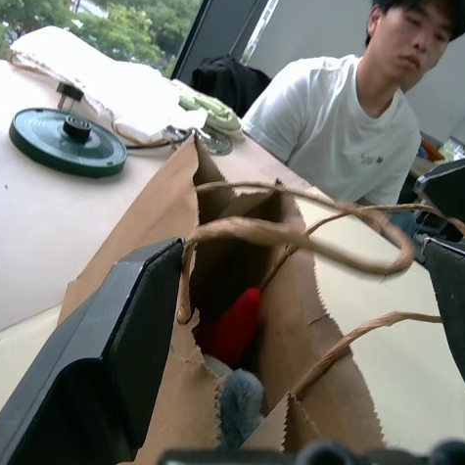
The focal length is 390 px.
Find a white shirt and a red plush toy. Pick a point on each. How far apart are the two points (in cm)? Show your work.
White shirt: pixel (308, 117), depth ≈ 92.5 cm
Red plush toy: pixel (223, 340), depth ≈ 23.0 cm
Gap across the image ≈ 36.2 cm
Depth gap = 92.5 − 23.0 = 69.5 cm
Total distance = √(gap across the image² + depth gap²) = √(36.2² + 69.5²) = 78.4 cm
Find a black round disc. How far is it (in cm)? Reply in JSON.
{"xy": [63, 141], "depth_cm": 40.1}
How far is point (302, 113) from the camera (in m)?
0.92
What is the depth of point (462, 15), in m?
0.74
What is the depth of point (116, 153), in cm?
44.8
